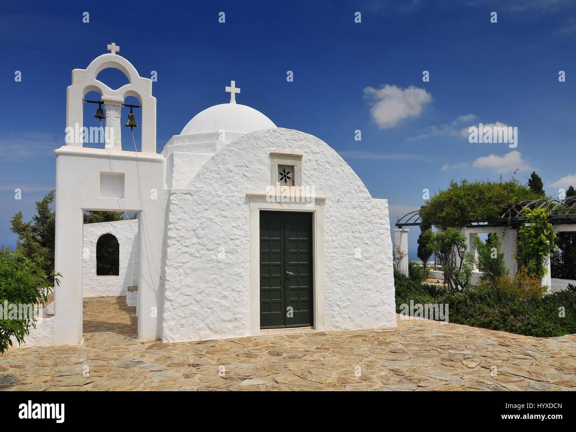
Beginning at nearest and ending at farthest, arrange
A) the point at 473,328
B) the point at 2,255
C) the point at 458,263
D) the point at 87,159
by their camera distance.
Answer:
1. the point at 2,255
2. the point at 87,159
3. the point at 473,328
4. the point at 458,263

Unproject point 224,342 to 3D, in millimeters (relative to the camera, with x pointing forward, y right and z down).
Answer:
(7402, -1138, 2260)

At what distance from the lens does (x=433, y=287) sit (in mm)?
11928

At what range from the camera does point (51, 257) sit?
17.4 m

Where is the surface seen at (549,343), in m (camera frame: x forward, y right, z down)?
(7.51, 4.77, 2.34)

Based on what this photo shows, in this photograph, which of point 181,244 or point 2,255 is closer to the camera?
point 2,255

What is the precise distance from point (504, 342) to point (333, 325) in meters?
3.19

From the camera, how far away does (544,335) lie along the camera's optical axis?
8110 mm

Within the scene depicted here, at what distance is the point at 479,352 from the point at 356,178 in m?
4.10

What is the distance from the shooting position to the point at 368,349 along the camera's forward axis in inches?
277

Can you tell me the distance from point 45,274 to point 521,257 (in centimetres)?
1340

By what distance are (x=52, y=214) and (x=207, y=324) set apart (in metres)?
14.1

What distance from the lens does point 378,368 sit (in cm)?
595

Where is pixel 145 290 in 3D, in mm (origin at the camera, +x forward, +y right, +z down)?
(7567, -2615, 1361)

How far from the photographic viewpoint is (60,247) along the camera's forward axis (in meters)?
7.13

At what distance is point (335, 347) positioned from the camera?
7152 mm

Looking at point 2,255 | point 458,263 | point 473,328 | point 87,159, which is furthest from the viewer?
point 458,263

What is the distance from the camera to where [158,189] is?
781cm

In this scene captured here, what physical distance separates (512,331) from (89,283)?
1348cm

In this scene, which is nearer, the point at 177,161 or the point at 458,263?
the point at 177,161

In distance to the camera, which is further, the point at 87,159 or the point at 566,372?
the point at 87,159

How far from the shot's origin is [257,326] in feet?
25.8

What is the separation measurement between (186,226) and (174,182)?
2.02 m
